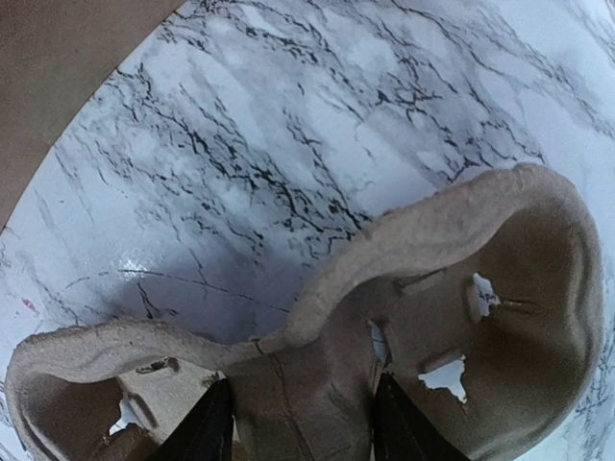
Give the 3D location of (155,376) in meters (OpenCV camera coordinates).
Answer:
(-0.058, 0.060, 0.116)

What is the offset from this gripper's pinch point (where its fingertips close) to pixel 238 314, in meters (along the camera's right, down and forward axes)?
(-0.024, -0.020, 0.025)

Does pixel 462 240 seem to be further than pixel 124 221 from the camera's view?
No

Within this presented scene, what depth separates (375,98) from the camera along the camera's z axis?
0.11m

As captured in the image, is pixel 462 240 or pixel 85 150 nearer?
pixel 462 240

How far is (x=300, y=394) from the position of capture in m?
0.08

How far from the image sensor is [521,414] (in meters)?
0.09

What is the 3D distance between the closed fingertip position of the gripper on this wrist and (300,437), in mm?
18

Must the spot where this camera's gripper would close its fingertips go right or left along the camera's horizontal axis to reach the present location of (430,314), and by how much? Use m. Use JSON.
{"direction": "right", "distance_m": 0.049}

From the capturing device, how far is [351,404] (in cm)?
8.2

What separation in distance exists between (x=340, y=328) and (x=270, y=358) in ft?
0.07

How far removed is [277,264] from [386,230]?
0.06 metres

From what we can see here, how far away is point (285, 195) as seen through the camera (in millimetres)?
114

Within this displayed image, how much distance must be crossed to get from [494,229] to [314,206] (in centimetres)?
6.1

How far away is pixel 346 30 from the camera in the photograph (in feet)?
0.35

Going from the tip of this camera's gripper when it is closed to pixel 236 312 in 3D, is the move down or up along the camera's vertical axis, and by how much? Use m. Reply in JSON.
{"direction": "up", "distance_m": 0.021}

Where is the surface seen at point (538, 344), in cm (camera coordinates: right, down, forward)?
(8.7, 4.3, 9.4)

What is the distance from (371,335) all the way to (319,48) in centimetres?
10.6

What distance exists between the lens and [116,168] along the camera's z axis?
0.11 m

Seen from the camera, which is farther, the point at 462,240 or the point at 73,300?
the point at 73,300

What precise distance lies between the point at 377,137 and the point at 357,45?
3.6cm

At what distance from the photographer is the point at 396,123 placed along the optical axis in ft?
0.37

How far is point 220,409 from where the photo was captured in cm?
7.9

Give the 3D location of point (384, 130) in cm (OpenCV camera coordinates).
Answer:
(3.0, -3.5, 11.3)

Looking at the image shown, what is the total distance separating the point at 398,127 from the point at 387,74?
0.02m
